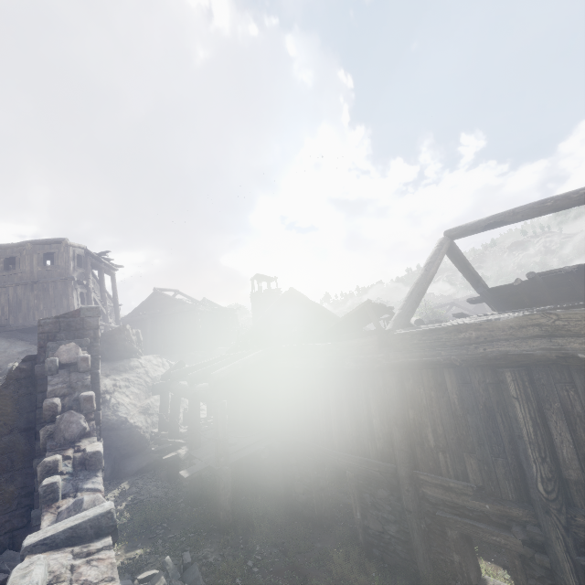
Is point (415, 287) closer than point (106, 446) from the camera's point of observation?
Yes

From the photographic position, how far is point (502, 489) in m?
5.05

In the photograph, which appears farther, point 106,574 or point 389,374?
point 389,374

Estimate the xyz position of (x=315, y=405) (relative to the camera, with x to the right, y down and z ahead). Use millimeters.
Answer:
(694, 3359, 8703)

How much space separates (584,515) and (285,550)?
6.30 meters

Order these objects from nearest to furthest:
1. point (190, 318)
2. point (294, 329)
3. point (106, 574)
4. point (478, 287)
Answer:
point (106, 574) < point (294, 329) < point (478, 287) < point (190, 318)

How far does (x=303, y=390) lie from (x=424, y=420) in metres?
3.94

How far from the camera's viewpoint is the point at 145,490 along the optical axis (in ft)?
37.0

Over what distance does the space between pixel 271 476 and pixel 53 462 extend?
7586 mm

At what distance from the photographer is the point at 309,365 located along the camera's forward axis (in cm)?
882

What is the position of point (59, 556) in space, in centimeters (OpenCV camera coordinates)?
(-235, 266, 295)

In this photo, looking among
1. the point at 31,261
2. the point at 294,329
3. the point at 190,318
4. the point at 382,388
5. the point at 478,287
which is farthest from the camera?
the point at 190,318

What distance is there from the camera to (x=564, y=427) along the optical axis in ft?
14.4

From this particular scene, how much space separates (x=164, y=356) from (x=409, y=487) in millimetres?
28913

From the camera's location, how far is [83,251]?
73.7ft

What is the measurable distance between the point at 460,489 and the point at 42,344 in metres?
9.91

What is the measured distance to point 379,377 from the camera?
23.1 feet

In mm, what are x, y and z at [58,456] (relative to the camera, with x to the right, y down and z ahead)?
(-3820, 2673, 4766)

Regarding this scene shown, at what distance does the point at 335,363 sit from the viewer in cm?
802

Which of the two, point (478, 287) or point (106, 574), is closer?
point (106, 574)

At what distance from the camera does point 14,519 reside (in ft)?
21.7

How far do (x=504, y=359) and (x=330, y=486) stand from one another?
847cm

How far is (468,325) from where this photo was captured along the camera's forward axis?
5488 mm
